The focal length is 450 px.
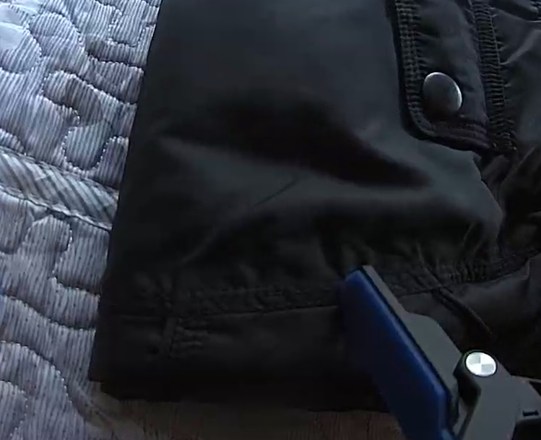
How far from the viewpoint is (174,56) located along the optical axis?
158 millimetres

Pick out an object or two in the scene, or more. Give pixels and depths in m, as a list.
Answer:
- snap-button waistband (451, 55): 0.171 m
- black pants (321, 128): 0.149 m

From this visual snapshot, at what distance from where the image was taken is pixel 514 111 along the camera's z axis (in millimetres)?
168

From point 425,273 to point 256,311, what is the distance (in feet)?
0.190

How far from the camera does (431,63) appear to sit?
168mm

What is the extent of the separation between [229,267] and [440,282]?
71 mm

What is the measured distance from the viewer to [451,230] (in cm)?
14.7

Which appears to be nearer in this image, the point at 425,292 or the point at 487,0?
the point at 425,292

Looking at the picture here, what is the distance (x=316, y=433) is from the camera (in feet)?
0.538

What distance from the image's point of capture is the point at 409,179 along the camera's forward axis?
0.147 metres

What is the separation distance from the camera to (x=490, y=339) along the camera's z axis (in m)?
0.146

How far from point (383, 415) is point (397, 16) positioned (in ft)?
0.558

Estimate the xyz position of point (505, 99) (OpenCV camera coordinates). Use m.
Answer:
(0.104, -0.047, 0.170)

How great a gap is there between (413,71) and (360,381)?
11.6 cm

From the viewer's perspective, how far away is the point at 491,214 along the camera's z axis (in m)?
0.153

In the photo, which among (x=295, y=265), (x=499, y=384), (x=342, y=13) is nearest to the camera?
(x=499, y=384)

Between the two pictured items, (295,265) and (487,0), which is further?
(487,0)

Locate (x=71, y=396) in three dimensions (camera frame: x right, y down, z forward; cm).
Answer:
(-6.2, 6.0, 12.9)
